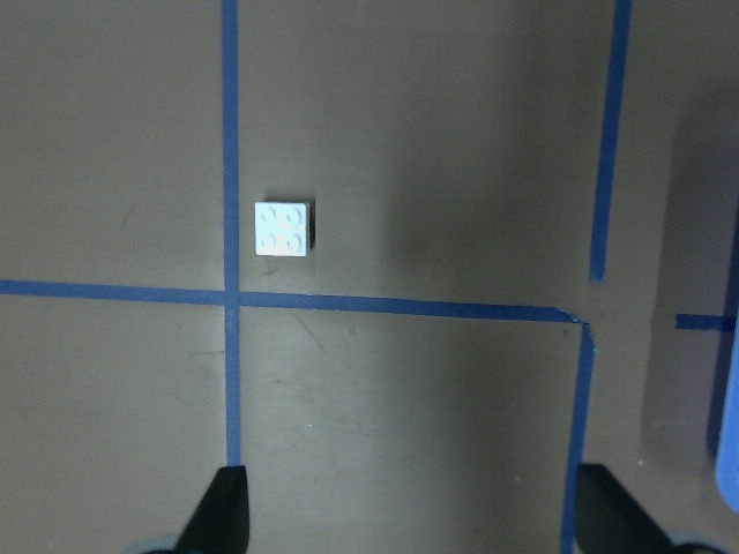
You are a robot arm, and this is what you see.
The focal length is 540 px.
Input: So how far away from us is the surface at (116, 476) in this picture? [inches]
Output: Roughly 15.3 inches.
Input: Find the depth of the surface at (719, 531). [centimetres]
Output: Roughly 37.7 centimetres.
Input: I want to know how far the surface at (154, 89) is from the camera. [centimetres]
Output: Roughly 34.0 centimetres.
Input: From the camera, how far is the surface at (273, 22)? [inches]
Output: Roughly 13.0 inches.
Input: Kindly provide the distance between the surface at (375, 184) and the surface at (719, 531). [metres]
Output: Roughly 0.344 metres.
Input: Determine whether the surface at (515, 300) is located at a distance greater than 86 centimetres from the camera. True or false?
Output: False.
